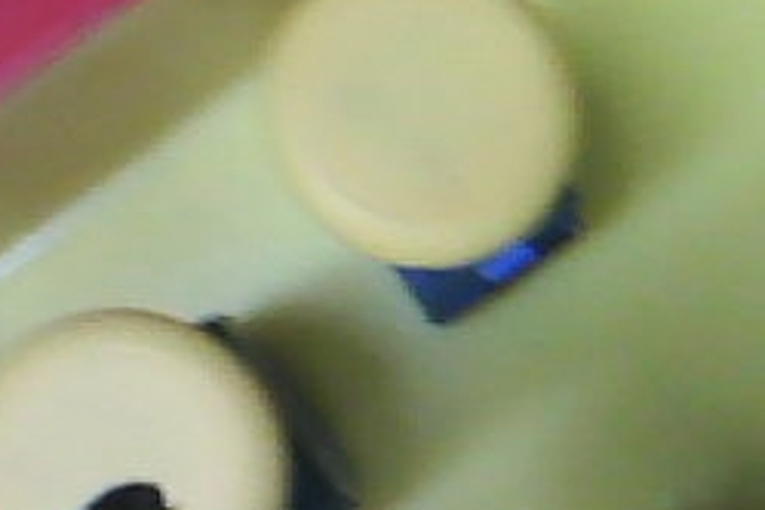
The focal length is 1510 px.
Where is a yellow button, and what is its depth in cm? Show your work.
Location: (419, 90)
Edge pixels: (286, 155), (563, 63)
Apparent span = √((563 − 286)² + (155 − 63)²) = 292 px
Real span ≈ 3.6 cm
Distance = focal length × real span ÷ apparent span = 1510 × 3.6 ÷ 292 = 18.6 cm
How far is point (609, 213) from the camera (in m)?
0.258
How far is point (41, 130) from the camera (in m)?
0.239
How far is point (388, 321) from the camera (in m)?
0.254
